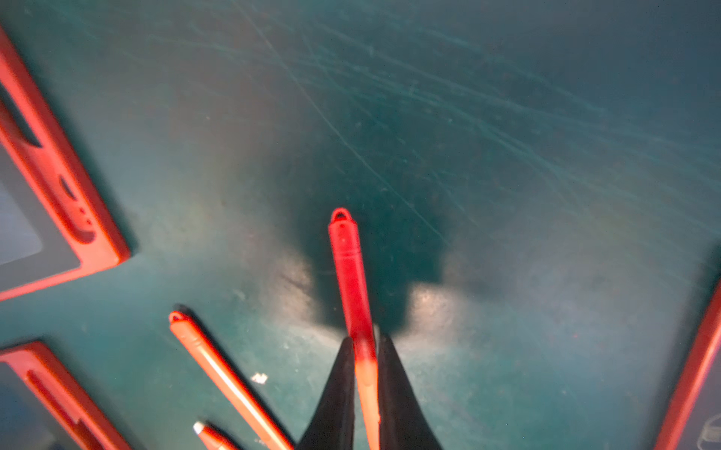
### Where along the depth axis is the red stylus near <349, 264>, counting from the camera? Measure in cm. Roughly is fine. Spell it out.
Eight centimetres

